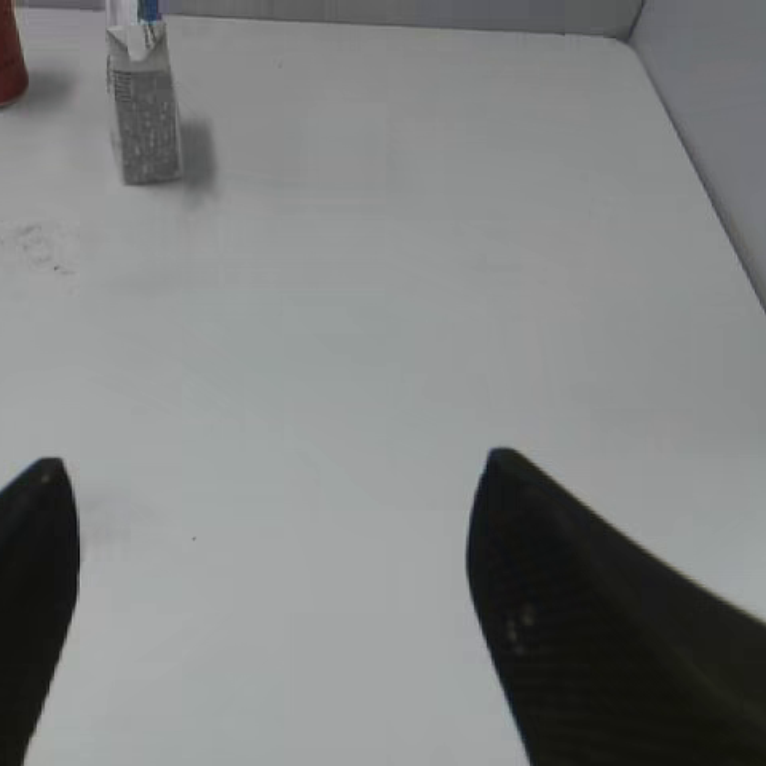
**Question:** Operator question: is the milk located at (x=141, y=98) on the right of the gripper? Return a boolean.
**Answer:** false

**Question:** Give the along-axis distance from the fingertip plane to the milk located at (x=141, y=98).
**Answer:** 16.4 inches along the approach axis.

